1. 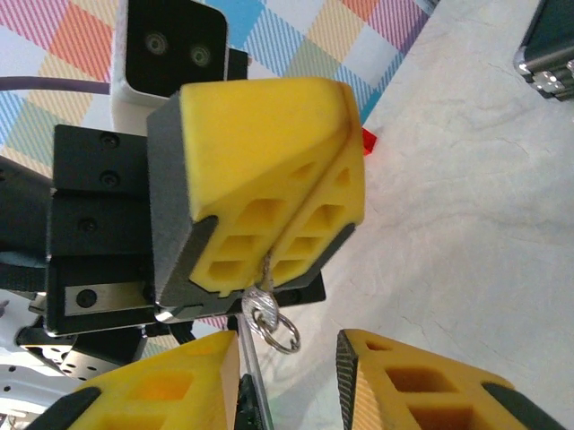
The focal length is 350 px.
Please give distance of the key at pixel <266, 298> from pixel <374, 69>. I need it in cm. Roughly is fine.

~71 centimetres

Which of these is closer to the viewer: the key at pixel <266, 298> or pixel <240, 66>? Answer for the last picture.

the key at pixel <266, 298>

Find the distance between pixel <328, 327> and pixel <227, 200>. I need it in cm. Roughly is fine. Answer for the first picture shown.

~41 centimetres

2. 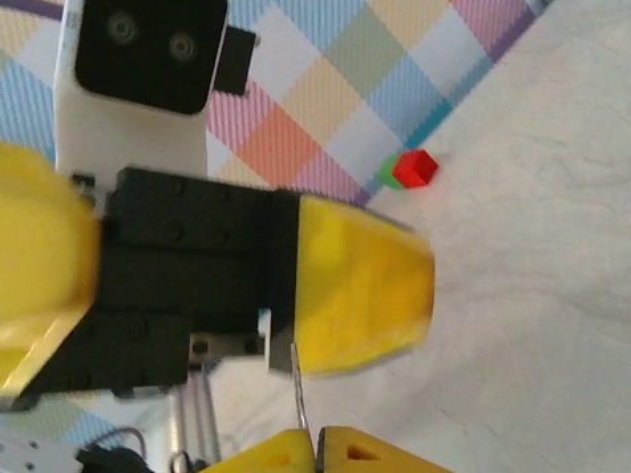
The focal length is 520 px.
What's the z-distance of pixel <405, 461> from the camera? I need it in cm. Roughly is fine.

~8 centimetres

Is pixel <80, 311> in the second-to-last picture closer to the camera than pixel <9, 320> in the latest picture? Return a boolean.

false

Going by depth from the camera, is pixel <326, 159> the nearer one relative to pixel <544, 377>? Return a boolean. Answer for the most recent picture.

false

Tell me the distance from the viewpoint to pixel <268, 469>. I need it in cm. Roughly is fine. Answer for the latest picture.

~7 centimetres

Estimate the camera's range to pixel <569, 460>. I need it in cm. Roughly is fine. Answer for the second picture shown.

~30 centimetres

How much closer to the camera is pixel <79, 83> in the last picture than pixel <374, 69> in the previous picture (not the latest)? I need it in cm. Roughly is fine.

55 centimetres

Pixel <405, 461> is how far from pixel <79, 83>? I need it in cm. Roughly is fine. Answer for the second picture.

~14 centimetres

